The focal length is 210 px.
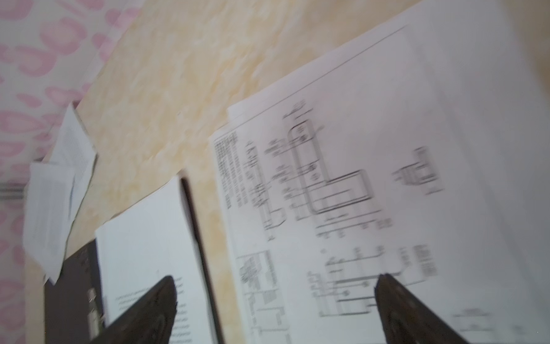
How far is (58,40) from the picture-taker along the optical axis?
0.36m

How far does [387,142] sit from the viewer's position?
14.6cm

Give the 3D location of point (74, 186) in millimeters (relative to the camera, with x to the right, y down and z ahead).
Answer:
(-394, 26, 408)

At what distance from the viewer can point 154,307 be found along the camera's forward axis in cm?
7.8

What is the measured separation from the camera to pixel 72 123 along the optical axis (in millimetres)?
433

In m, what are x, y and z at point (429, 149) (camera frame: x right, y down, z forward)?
(0.100, -0.014, 0.134)

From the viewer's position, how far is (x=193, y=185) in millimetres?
241

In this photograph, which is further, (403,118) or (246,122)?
(246,122)

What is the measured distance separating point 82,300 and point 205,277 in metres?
0.29

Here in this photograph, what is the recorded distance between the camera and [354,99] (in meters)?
0.16

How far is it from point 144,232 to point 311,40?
0.952 ft

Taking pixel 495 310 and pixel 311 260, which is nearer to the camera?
pixel 495 310

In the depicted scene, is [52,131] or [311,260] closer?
[311,260]

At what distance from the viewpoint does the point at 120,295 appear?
0.968 ft

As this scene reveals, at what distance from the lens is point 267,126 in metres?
0.20

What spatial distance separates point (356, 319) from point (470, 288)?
0.07m

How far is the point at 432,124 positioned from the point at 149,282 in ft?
1.09
